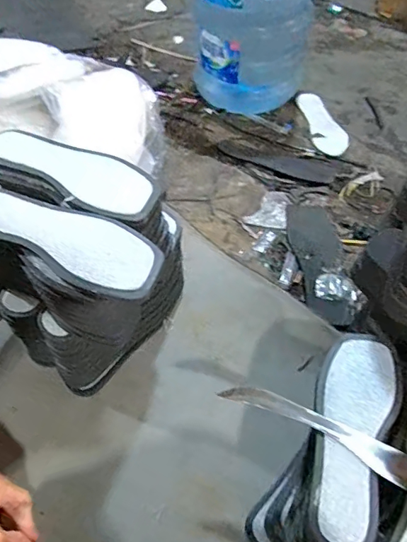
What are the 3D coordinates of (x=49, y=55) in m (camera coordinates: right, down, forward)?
(-0.302, -0.421, 0.885)

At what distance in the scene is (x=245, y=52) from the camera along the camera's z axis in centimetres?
97.7

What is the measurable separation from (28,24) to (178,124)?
0.390 metres

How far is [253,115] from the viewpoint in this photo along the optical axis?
1.121 meters

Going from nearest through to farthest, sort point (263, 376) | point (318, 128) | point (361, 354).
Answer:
point (361, 354) → point (263, 376) → point (318, 128)

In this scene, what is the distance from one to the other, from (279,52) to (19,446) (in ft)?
3.019

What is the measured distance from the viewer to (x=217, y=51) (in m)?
1.003

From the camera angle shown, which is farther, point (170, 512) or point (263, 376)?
point (263, 376)

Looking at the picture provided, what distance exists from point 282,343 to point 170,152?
0.498m

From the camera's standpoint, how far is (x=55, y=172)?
621 mm

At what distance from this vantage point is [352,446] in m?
0.472

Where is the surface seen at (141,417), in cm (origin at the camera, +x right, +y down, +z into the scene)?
(-9.1, 21.5, 64.8)

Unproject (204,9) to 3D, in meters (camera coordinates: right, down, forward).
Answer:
(0.001, -0.549, 0.964)

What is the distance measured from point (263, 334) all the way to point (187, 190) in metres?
0.357

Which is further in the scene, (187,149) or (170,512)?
(187,149)

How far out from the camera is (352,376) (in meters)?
0.526

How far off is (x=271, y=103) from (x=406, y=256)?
701 mm

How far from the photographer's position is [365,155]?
3.390 ft

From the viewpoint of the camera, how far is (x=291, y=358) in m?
0.698

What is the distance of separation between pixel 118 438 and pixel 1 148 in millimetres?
423

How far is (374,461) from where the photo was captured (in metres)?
0.465

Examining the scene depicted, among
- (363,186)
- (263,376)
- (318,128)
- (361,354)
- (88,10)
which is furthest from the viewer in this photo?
(88,10)

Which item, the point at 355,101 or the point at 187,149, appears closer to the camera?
the point at 187,149
